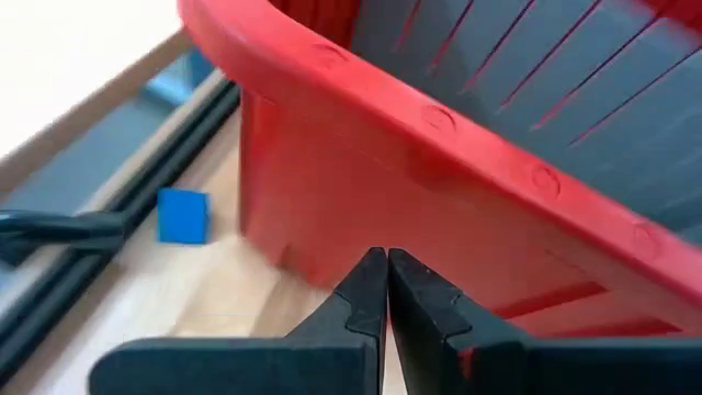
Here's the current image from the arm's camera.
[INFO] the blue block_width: 3.4 cm
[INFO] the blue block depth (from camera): 25.1 cm
